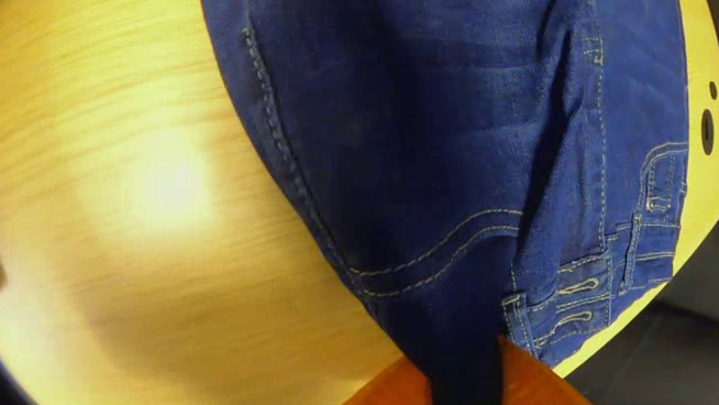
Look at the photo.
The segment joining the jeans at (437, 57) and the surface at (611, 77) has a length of 0.12 m.
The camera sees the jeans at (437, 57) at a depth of 0.12 m.
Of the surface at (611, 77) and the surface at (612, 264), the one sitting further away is the surface at (612, 264).
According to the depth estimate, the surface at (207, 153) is 0.11 m from the camera.
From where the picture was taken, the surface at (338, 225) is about 0.12 m away.
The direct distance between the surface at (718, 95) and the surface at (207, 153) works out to 0.50 m.
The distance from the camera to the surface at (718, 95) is 0.24 m.
